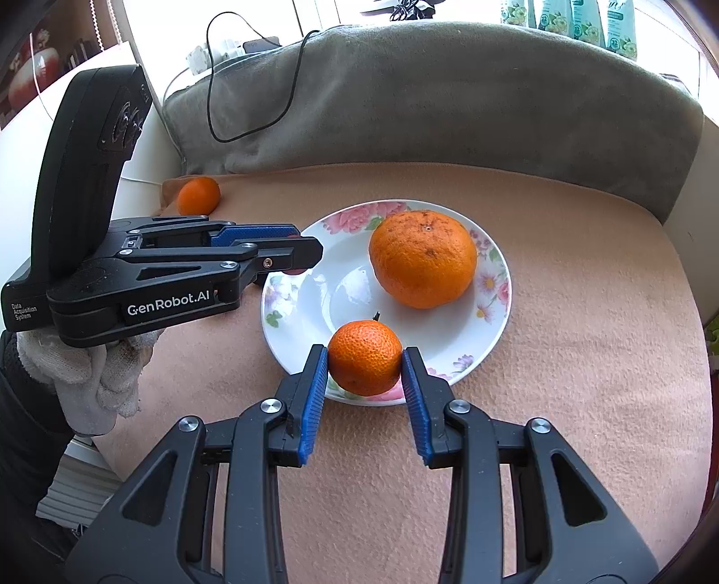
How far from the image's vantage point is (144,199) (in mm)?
396

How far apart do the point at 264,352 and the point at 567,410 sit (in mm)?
222

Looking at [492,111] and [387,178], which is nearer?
[492,111]

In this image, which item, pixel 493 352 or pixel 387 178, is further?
pixel 387 178

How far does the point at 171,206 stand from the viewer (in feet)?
1.41

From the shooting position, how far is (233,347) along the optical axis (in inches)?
8.31

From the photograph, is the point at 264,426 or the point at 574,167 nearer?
the point at 264,426

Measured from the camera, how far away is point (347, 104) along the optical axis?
256mm

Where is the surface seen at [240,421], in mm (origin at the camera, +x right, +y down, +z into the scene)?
(-35, 40, 67)

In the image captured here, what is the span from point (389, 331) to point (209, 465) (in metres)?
0.09

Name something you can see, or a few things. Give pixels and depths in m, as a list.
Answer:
- large orange (423, 259): 0.160 m
- white flowered plate (454, 355): 0.153 m
- small mandarin (365, 364): 0.113 m

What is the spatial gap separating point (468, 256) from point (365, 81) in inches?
8.41

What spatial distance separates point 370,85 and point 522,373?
0.29m

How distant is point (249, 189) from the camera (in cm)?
38.6

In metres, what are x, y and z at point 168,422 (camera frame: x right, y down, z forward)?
(-0.164, 0.117, 0.171)

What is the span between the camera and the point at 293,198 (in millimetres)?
337

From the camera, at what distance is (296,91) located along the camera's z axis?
0.27m

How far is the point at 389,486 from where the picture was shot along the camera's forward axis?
0.13m
